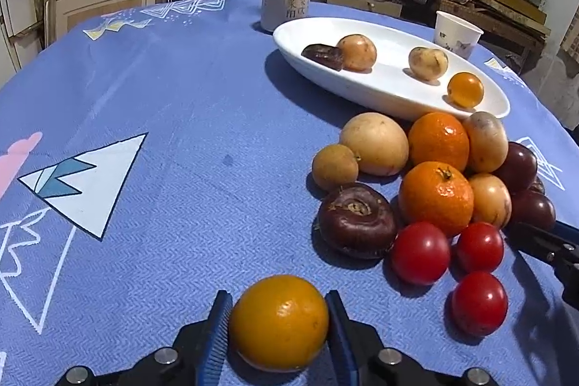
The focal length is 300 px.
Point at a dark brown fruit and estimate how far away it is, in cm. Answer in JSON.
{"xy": [355, 220], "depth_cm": 14.0}
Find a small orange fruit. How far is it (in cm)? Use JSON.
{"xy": [279, 319], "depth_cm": 9.5}
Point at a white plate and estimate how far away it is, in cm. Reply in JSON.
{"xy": [388, 91], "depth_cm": 18.1}
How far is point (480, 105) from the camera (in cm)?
25.0
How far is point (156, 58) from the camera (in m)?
0.286
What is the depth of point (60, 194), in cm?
16.2
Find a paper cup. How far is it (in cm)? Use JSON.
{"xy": [453, 34], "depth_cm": 29.1}
